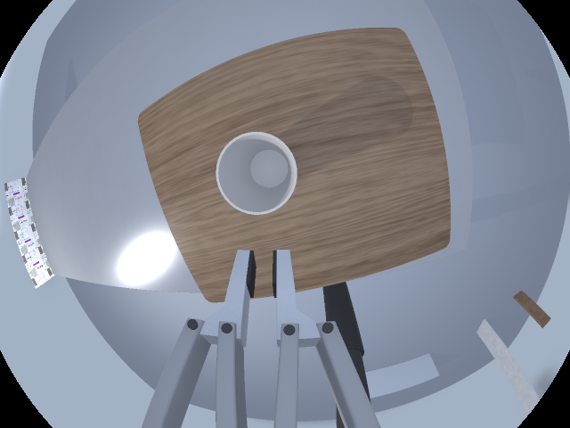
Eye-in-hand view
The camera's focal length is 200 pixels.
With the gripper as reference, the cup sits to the left.
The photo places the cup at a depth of 29 cm.
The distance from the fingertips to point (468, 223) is 43 cm.
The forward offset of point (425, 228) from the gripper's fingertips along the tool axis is 14 cm.
